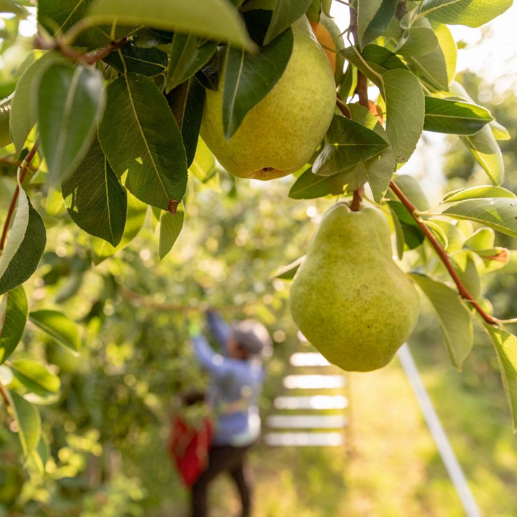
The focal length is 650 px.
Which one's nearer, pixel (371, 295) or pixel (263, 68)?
Pixel (263, 68).
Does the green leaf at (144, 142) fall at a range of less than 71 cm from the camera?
Yes.
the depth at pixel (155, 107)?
36.4 cm.
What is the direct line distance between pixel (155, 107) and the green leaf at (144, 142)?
2.2 cm.
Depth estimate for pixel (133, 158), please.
38.1 cm.
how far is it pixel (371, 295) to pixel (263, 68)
21.8 cm.
